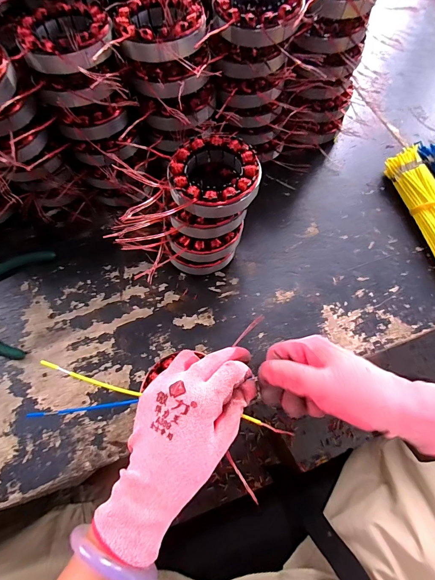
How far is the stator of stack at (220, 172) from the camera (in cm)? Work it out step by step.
Edges: (167, 176), (261, 176)
Physical size ≈ 9.1 cm
Size in pixels = 261 - 167 = 94 px
Focal length ≈ 310 px
Depth = focal length × physical size / size in pixels = 310 × 9.1 / 94 = 30.0 cm
